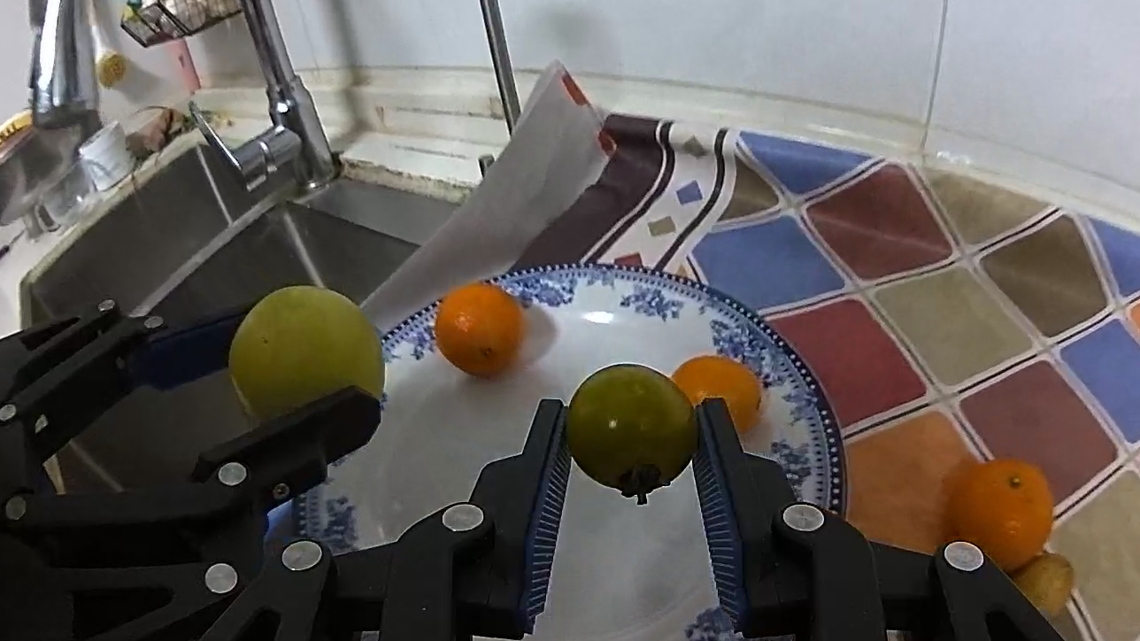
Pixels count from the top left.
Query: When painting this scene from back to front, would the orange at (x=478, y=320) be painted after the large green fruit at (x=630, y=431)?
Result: no
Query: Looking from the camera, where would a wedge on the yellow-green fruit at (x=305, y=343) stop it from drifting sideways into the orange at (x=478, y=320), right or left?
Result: right
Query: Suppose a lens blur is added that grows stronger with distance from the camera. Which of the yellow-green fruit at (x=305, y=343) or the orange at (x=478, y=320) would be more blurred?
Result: the orange
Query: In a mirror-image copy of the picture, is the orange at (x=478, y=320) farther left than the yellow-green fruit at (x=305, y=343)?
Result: yes
